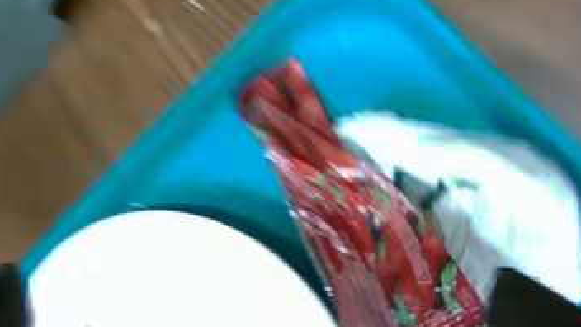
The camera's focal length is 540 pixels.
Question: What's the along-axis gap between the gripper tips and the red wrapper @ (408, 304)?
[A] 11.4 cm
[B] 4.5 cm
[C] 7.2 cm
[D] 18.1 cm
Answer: C

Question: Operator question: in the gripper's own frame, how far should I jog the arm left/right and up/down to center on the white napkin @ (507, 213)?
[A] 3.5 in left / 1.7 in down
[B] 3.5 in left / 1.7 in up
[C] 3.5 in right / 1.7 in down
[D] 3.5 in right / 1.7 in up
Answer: C

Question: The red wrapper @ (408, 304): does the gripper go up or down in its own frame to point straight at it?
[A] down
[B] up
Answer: A

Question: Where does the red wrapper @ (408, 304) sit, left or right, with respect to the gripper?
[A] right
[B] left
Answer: A

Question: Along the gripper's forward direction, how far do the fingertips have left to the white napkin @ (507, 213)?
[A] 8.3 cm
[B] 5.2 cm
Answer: A

